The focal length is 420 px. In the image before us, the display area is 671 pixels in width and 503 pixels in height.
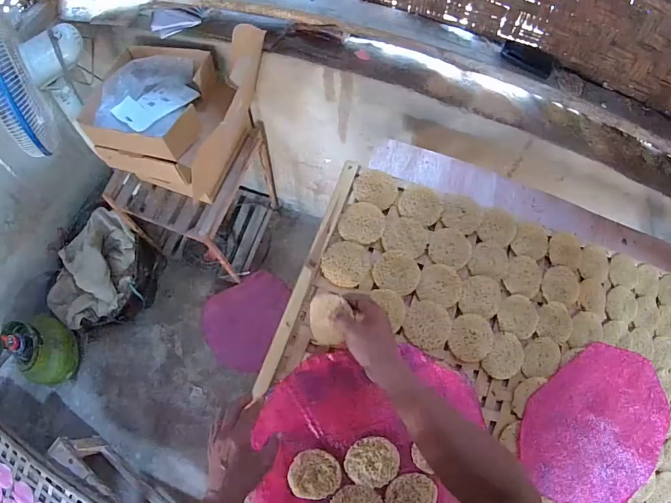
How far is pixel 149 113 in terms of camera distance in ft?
2.742

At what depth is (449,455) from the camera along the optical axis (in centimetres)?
41.0

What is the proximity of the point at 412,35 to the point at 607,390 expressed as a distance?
757mm

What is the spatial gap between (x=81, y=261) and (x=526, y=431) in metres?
1.355

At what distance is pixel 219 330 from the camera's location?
51.20 inches

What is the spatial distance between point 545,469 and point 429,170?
59.3cm

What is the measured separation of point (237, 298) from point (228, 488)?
0.913m

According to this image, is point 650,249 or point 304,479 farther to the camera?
point 650,249

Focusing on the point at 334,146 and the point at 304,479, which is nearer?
the point at 304,479

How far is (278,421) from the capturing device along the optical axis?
0.586m

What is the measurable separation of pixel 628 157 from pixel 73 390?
1766 mm

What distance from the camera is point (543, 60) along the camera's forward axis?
0.696 metres

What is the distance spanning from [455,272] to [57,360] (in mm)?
1206

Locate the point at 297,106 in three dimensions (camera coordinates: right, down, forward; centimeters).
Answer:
(-9.2, -35.5, 97.8)

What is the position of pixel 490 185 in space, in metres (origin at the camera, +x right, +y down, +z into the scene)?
(0.309, -0.124, 0.781)

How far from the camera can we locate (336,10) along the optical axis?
2.385ft

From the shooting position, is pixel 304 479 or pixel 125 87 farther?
pixel 125 87

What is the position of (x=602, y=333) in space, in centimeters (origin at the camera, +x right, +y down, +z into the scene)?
(49.1, 16.5, 64.3)

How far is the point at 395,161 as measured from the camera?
79.4 centimetres

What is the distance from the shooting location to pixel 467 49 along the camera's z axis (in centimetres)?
70.3

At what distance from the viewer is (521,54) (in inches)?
27.56

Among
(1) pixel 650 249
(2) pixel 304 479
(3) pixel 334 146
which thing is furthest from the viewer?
(3) pixel 334 146

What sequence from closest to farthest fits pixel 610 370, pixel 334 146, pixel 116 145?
pixel 610 370 → pixel 116 145 → pixel 334 146
